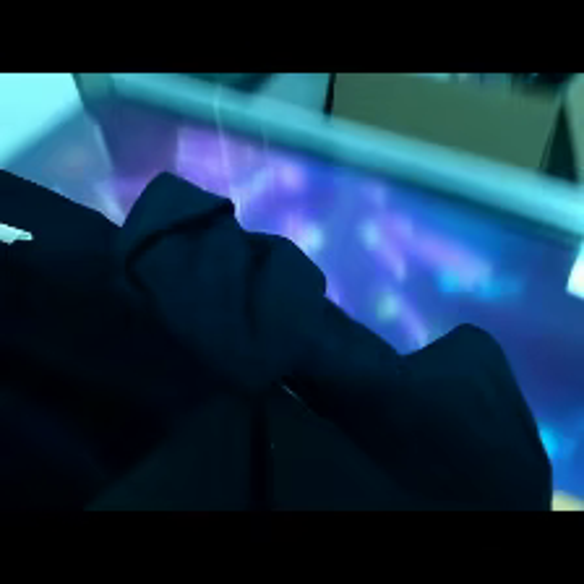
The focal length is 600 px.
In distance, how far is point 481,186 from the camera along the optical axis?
94.7 cm

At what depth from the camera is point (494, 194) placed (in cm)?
93.5
